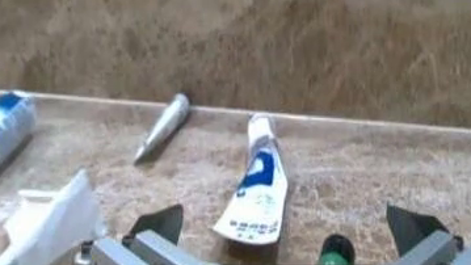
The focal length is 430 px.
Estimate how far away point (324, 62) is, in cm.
50.3
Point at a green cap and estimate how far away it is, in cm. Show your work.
Pixel: (333, 249)
Edges: (322, 249), (354, 249)
Size in the image = 354 - 322 = 32 px
Physical size: about 2.2 cm
Depth = focal length * physical size / size in the image = 430 * 2.2 / 32 = 29.6 cm
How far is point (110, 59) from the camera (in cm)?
51.3
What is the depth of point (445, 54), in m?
0.495
